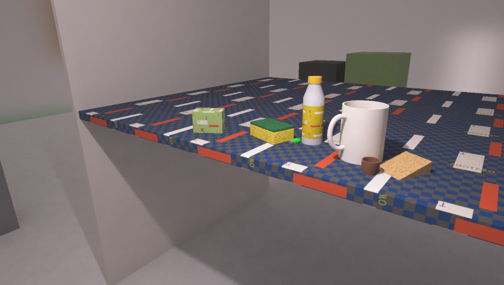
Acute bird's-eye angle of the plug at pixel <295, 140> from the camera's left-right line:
37 deg
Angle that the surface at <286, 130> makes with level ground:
87 deg
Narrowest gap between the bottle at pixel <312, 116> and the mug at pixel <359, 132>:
2.4 inches
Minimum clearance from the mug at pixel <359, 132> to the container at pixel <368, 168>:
0.7 inches
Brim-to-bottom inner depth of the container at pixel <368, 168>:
0.7 inches
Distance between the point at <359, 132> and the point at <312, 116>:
5.2 inches
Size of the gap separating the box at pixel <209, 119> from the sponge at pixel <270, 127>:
2.9 inches
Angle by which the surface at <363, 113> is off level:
90 deg
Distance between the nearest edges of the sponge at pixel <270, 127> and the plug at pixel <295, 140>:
0.4 inches
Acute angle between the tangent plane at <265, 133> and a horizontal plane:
89 deg
